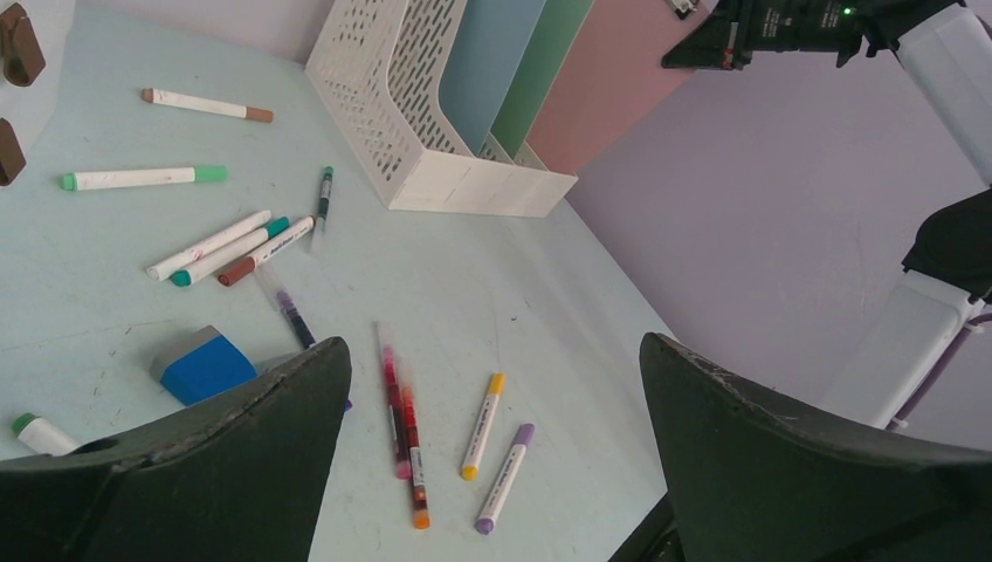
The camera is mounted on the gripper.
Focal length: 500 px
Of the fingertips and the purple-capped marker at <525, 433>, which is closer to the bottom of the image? The purple-capped marker at <525, 433> is nearer the bottom of the image than the fingertips.
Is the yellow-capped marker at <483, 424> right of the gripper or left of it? From what I can see, left.
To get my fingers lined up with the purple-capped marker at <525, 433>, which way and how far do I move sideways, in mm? That's 28 mm right.
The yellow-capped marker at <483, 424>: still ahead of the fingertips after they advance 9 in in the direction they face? nope
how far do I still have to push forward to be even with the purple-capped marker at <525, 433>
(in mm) Still 110 mm.
